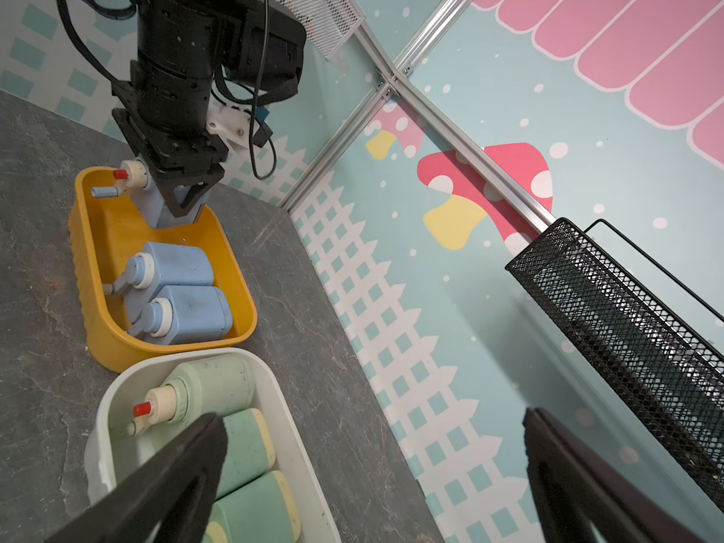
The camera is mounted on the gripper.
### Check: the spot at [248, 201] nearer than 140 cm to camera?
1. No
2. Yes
2. Yes

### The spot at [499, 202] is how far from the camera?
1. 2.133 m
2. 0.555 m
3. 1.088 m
2. 0.555 m

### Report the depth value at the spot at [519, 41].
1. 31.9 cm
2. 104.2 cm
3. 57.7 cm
3. 57.7 cm

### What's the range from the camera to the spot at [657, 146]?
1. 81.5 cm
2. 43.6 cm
2. 43.6 cm

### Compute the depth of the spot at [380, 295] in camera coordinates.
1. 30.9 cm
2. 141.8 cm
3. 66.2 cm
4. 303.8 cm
3. 66.2 cm

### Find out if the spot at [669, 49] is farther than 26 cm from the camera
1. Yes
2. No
1. Yes

